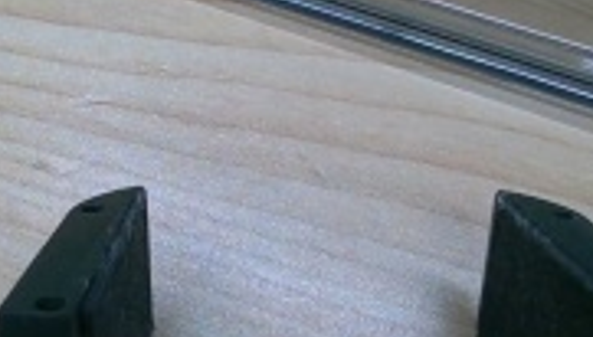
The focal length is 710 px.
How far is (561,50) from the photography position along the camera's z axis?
0.140 meters

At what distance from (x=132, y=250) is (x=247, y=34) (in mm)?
69

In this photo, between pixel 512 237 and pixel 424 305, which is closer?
pixel 512 237

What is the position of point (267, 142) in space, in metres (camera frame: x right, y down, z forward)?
(-0.005, -0.004, 0.125)

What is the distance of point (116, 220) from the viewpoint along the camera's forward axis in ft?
0.250

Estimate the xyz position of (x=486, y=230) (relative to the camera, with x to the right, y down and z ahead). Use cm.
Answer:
(3.1, 1.0, 11.7)

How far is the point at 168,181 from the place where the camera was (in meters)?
0.120

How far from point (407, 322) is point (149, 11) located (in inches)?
3.09

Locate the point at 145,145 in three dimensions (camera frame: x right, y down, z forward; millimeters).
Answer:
(-26, -4, 123)

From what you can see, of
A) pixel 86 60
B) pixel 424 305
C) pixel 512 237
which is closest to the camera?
pixel 512 237

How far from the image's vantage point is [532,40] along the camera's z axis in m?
0.141

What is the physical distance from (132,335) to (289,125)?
5.7 cm

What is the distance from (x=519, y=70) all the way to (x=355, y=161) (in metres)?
0.038

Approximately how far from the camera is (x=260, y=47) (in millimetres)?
137

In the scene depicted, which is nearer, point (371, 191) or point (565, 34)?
point (371, 191)

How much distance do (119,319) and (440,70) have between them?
85 millimetres

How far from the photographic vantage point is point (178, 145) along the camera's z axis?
124 mm

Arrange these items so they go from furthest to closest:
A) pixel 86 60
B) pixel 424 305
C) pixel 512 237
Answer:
1. pixel 86 60
2. pixel 424 305
3. pixel 512 237

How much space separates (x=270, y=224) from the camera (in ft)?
0.381

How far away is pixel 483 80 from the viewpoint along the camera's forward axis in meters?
0.135

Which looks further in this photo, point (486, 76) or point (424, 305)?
point (486, 76)

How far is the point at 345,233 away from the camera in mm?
116

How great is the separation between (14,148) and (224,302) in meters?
0.047
